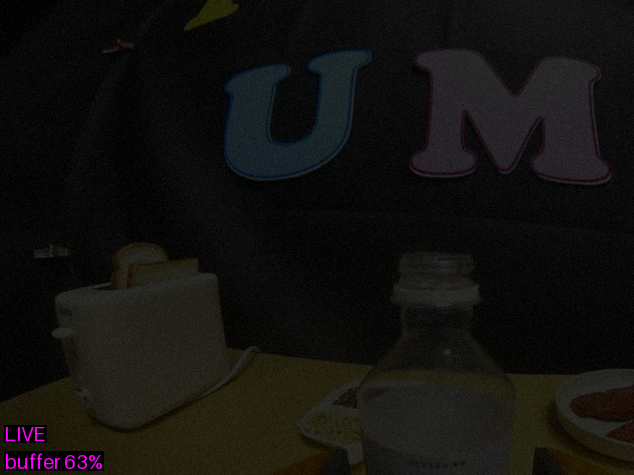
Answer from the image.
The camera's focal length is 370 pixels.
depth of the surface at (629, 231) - 43.4 centimeters.
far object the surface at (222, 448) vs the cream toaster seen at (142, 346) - The cream toaster seen at (142, 346).
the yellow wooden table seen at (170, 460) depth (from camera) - 27.3 centimeters.
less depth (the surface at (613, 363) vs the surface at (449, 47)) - The surface at (613, 363).
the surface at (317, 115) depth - 66.2 centimeters.
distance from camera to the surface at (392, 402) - 10.7 centimeters.
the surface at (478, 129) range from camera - 54.2 centimeters.
